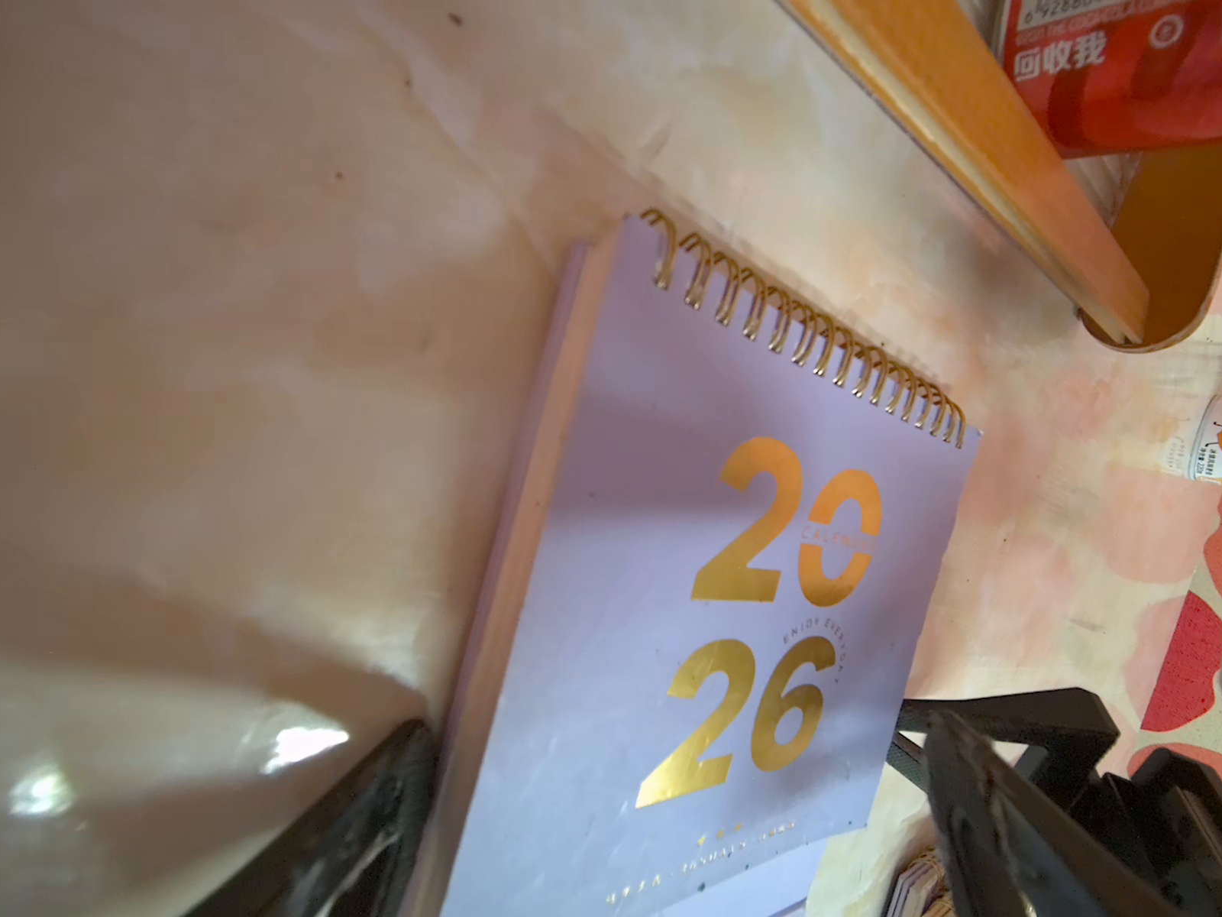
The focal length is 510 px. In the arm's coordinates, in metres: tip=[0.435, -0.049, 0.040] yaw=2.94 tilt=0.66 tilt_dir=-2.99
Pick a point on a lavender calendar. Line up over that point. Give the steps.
Lavender calendar: pixel (708, 604)
Spot straight below the gripper: (611, 671)
Offset right in the image ~ 0.027 m
Offset up in the image ~ 0.007 m
Image right, in the arm's axes = (cos(yaw), sin(yaw)) = (cos(2.94), sin(2.94)) = (-0.980, 0.200)
Image up, in the arm's axes = (-sin(yaw), cos(yaw)) = (-0.200, -0.980)
Move = offset right * image right + offset up * image up = 0.027 * (-0.980, 0.200) + 0.007 * (-0.200, -0.980) = (-0.028, -0.001) m
Target = tip + move = (0.435, -0.049) + (-0.028, -0.001) = (0.407, -0.050) m
Length of the move = sqrt((-0.028)**2 + (-0.001)**2) = 0.028 m
Lined up to begin with (within 0.02 m)? 0.028 >= 0.02, so no
